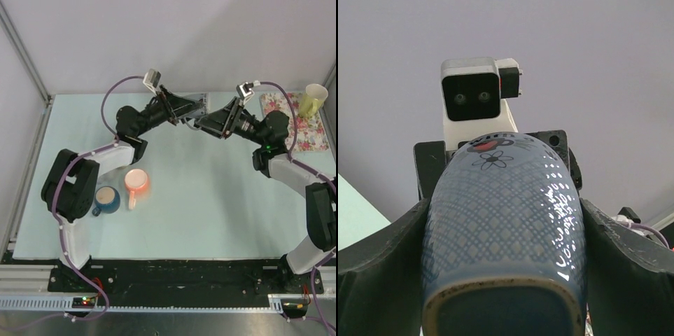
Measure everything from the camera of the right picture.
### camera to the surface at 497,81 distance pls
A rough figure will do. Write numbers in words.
Twenty-two centimetres

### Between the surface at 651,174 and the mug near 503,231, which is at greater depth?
The surface at 651,174

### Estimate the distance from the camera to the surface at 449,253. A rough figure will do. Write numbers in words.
Nine centimetres

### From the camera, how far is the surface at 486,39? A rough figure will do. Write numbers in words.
Sixty-three centimetres

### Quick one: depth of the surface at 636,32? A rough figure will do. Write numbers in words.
Sixty-eight centimetres

